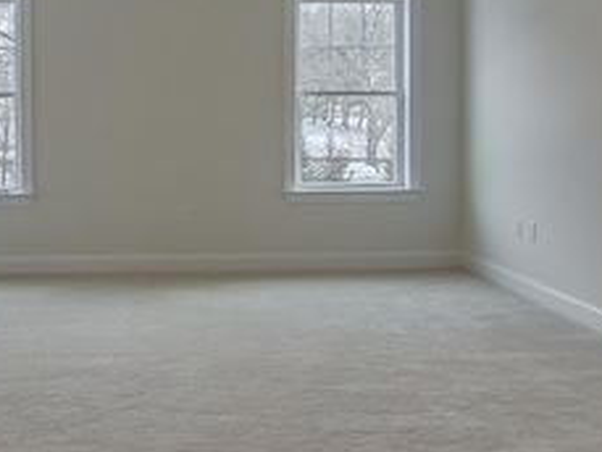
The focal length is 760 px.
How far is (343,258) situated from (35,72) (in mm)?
2670

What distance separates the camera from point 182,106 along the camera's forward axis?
550 centimetres

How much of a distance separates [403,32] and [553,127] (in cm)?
156

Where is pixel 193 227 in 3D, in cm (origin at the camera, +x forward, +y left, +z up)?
(566, 82, 1)

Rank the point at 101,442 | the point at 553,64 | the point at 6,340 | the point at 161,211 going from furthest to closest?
the point at 161,211 > the point at 553,64 > the point at 6,340 > the point at 101,442

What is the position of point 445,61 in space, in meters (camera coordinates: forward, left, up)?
(5.89, -1.06, 1.27)

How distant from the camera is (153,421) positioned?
3055mm

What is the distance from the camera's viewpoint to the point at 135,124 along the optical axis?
17.9 ft

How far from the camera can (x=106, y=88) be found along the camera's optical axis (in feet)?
17.6

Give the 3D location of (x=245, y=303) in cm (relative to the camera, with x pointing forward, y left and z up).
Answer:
(487, 37, -46)

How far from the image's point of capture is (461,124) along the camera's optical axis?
598 cm

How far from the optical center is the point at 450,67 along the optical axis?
19.4 ft

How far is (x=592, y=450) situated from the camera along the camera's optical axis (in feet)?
9.96

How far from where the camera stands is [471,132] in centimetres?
586

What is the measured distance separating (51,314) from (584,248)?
9.99 ft

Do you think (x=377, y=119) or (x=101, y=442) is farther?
(x=377, y=119)

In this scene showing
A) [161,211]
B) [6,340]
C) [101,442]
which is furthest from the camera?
[161,211]

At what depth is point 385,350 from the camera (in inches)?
159

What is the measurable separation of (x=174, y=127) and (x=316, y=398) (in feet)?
9.03

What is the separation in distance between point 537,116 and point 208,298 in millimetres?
2329

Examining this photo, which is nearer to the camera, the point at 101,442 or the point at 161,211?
the point at 101,442

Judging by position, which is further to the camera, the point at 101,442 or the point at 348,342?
the point at 348,342

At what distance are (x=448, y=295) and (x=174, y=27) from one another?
8.61 feet
